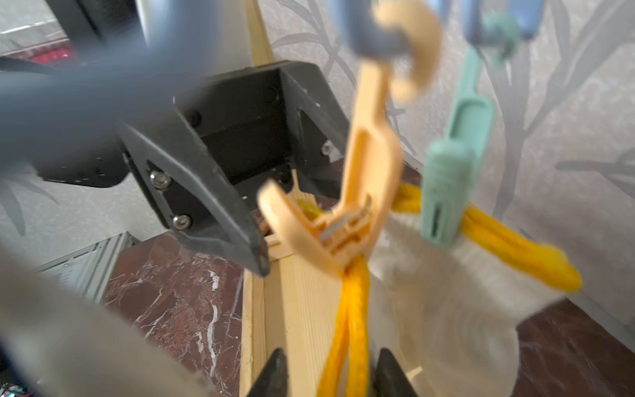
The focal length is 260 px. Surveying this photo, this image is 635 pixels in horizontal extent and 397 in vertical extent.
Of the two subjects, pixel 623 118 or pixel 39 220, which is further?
pixel 39 220

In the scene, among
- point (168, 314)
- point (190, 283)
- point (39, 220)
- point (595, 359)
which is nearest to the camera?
point (595, 359)

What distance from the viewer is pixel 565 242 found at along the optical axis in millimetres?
340

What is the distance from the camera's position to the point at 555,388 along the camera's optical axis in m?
0.26

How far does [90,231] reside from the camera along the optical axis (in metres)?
0.68

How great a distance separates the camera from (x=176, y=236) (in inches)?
5.29

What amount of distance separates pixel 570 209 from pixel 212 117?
0.42 metres

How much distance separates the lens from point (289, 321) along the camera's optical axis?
15.51 inches

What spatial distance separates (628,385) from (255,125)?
0.42 m

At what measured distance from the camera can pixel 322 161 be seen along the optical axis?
0.512 feet

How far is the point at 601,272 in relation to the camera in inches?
12.08

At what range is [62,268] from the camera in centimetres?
65.6

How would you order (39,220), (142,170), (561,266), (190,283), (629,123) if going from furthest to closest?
(39,220), (190,283), (629,123), (142,170), (561,266)

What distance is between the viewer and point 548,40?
0.29 meters

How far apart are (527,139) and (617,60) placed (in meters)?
0.12

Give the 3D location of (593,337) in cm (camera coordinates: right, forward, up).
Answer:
(31.5, 28.1, -14.8)

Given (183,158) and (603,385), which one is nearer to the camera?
(183,158)

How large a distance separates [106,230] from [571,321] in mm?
925

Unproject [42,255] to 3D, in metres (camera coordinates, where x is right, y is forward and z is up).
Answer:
(-0.673, 0.677, -0.132)

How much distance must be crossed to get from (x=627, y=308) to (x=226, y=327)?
52.9 cm

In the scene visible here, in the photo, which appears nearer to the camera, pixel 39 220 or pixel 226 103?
pixel 226 103

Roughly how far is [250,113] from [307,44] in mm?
549

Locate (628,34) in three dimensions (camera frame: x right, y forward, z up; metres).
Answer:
(0.276, 0.227, 0.135)
